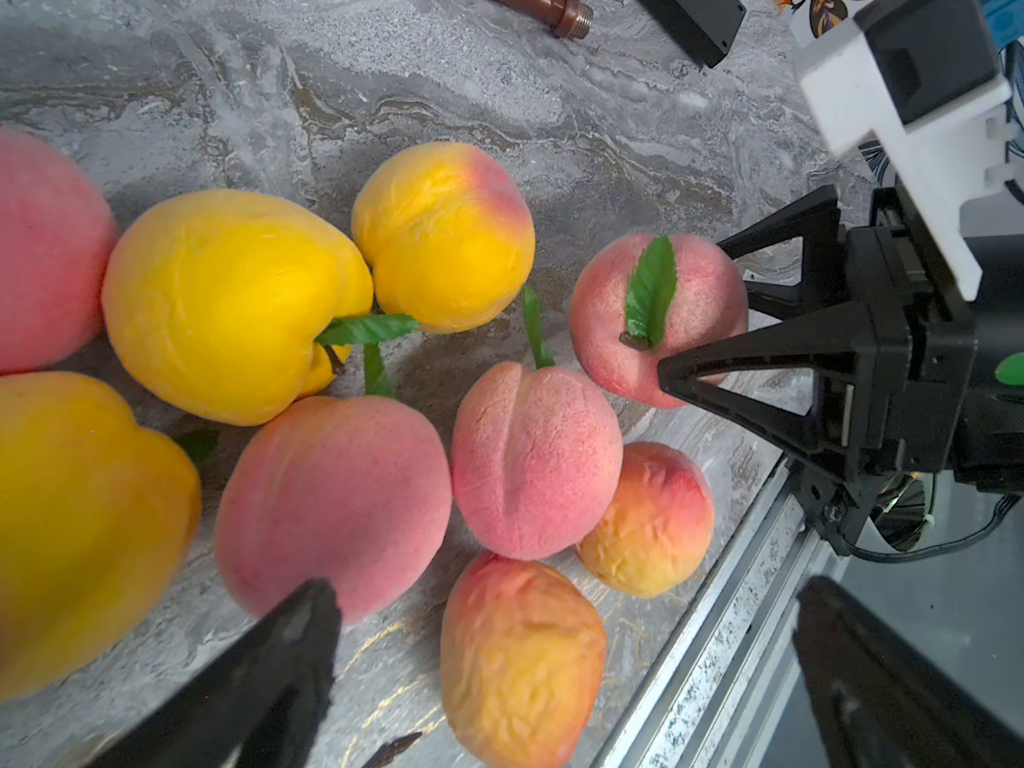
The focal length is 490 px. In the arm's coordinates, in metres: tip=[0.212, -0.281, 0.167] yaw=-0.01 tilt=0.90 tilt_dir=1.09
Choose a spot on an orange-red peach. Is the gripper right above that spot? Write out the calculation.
Orange-red peach: at (521, 628)
Going straight down, the gripper lands at: (403, 542)
Offset right in the picture ≈ 0.034 m
Offset up in the picture ≈ -0.026 m
Picture right, in the arm's axes = (cos(yaw), sin(yaw)) = (cos(-0.01), sin(-0.01)) = (1.000, -0.010)
Picture up, in the arm's axes = (-sin(yaw), cos(yaw)) = (0.010, 1.000)
Move = offset right * picture right + offset up * picture up = 0.034 * (1.000, -0.010) + (-0.026) * (0.010, 1.000) = (0.034, -0.026) m
New position = tip + move = (0.212, -0.281) + (0.034, -0.026) = (0.246, -0.307) m
Length of the move = sqrt(0.034^2 + (-0.026)^2) = 0.043 m
Lined up (within 0.02 m)? 0.043 >= 0.02, so no
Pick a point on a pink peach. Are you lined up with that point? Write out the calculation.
Pink peach: at (536, 442)
Going straight down, the gripper lands at: (403, 542)
Offset right in the picture ≈ 0.030 m
Offset up in the picture ≈ 0.037 m
Picture right, in the arm's axes = (cos(yaw), sin(yaw)) = (cos(-0.01), sin(-0.01)) = (1.000, -0.010)
Picture up, in the arm's axes = (-sin(yaw), cos(yaw)) = (0.010, 1.000)
Move = offset right * picture right + offset up * picture up = 0.030 * (1.000, -0.010) + 0.037 * (0.010, 1.000) = (0.030, 0.037) m
New position = tip + move = (0.212, -0.281) + (0.030, 0.037) = (0.242, -0.244) m
Length of the move = sqrt(0.030^2 + 0.037^2) = 0.048 m
Lined up (within 0.02 m)? 0.048 >= 0.02, so no
